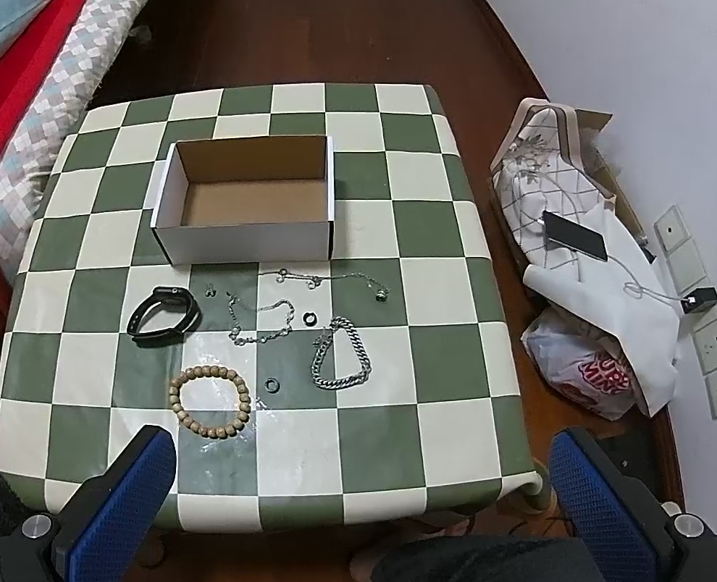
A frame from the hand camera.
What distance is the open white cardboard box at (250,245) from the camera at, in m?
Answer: About 0.441 m from the camera.
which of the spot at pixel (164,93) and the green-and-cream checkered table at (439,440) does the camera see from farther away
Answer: I'd go with the spot at pixel (164,93).
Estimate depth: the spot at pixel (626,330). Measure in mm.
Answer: The depth is 671 mm.
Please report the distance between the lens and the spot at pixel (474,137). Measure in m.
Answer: Estimated at 1.234 m.
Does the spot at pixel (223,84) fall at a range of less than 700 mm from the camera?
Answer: nope
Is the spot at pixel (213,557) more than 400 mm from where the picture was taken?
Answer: yep
